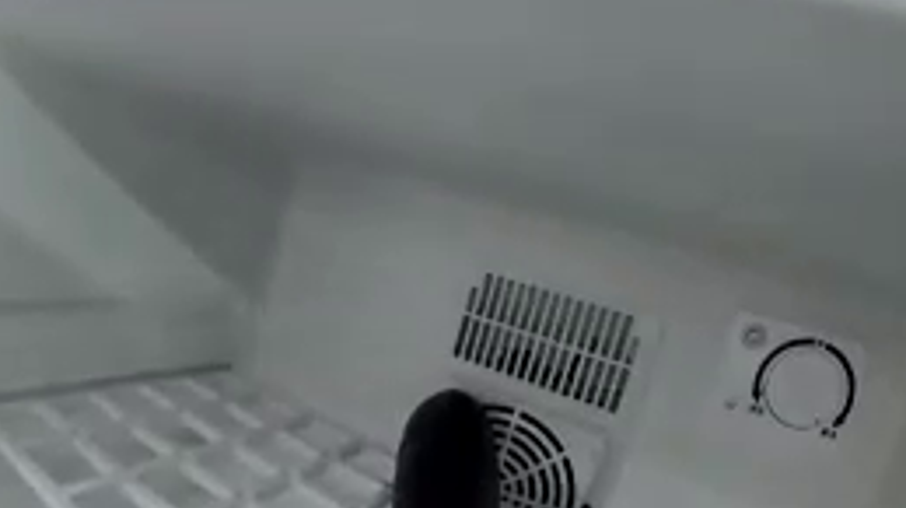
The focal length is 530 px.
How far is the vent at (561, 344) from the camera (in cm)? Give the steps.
Real size ≈ 8.7 cm
Opposite edges: (461, 311), (630, 368)
Size in the image = √((630 - 461)² + (368 - 311)²) = 178 px
Depth = focal length · real size / size in the image = 530 · 8.7 / 178 = 25.9 cm
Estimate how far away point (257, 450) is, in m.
0.23
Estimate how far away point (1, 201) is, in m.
0.17
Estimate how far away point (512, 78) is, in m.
0.09
